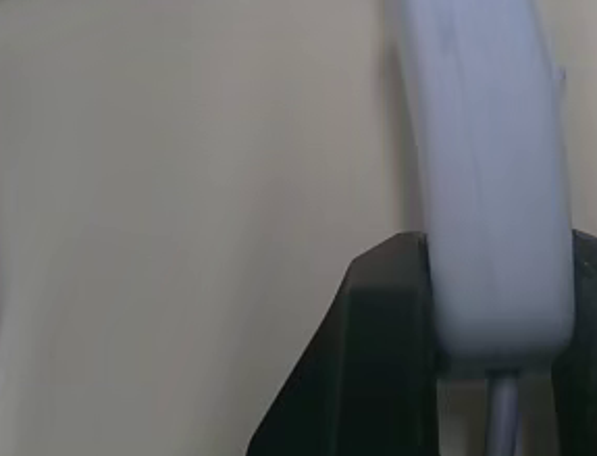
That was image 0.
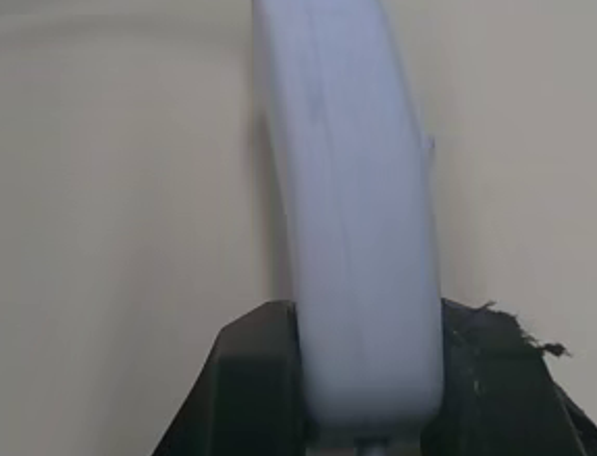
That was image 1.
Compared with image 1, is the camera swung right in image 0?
no
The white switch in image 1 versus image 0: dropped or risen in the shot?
dropped
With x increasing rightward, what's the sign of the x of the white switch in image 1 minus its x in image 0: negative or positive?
negative
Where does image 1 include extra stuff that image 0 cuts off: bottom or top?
top
